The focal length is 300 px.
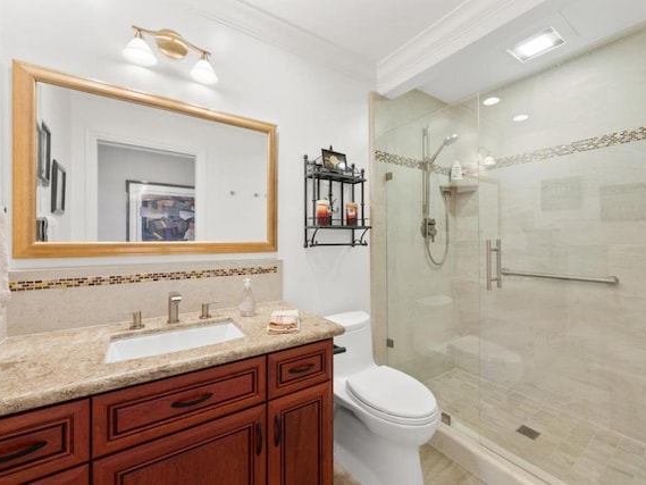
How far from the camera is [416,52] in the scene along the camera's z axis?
192 cm

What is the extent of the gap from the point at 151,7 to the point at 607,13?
2308 millimetres

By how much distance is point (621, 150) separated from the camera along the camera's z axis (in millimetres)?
1798

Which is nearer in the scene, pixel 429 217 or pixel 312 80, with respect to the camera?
pixel 312 80

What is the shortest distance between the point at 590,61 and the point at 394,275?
1904mm

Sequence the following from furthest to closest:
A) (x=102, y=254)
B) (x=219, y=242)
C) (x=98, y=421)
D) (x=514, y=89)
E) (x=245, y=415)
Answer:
(x=514, y=89) → (x=219, y=242) → (x=102, y=254) → (x=245, y=415) → (x=98, y=421)

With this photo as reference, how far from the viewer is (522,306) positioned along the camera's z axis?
7.47 ft

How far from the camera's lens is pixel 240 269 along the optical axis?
5.35 ft

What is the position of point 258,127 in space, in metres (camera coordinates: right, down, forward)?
(-0.35, -0.63, 1.69)

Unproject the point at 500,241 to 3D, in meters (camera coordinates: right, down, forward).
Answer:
(1.40, -0.01, 2.35)

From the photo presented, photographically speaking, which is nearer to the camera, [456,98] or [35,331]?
[35,331]

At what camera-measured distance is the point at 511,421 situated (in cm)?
190

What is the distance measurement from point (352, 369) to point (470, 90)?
2304mm

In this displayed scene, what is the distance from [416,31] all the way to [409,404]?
2070 millimetres

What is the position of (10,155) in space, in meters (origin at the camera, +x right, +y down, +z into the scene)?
(-1.16, -0.33, 1.18)

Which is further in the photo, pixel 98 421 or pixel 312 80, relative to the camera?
pixel 312 80

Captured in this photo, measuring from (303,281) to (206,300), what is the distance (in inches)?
22.6

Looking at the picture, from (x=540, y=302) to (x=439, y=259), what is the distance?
774mm

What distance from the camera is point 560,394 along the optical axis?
204 centimetres

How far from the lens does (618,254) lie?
6.02 feet

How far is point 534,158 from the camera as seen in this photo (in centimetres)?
221

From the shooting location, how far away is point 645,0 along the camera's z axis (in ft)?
4.74

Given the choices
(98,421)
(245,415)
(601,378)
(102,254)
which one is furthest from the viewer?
(601,378)
